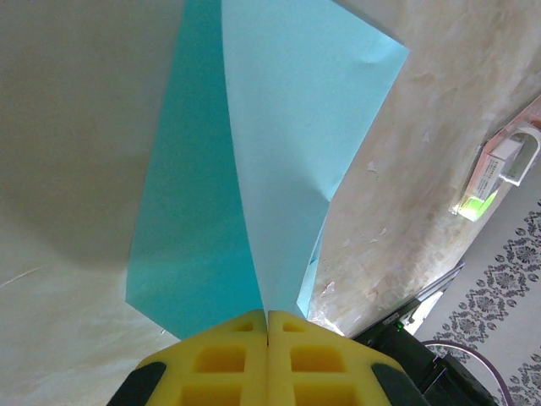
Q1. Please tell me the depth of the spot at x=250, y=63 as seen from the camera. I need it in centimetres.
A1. The camera is 9.0 centimetres from the spot at x=250, y=63.

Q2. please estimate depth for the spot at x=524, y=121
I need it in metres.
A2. Close to 0.302 metres.

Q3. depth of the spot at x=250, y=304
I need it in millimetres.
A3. It's 136 millimetres away.

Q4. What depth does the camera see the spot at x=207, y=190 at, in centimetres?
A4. The spot at x=207, y=190 sits about 10.4 centimetres away.

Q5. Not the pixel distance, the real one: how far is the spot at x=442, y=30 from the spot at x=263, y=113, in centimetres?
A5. Approximately 10.2 centimetres.

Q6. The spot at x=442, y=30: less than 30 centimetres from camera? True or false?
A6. true

